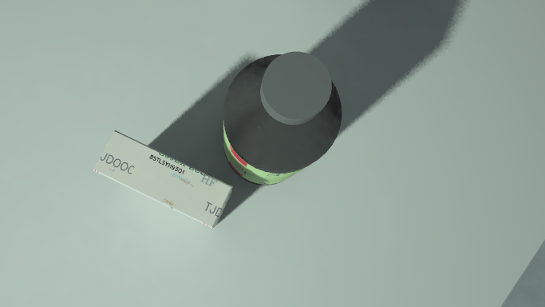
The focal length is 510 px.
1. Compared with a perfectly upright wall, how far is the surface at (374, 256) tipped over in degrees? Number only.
90
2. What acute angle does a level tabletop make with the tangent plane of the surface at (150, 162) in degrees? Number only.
0
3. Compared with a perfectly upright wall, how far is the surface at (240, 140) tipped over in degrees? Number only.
27
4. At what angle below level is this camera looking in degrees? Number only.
81
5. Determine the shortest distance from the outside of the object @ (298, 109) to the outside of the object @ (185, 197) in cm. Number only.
1.5
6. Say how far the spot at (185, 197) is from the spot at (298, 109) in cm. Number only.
10.5
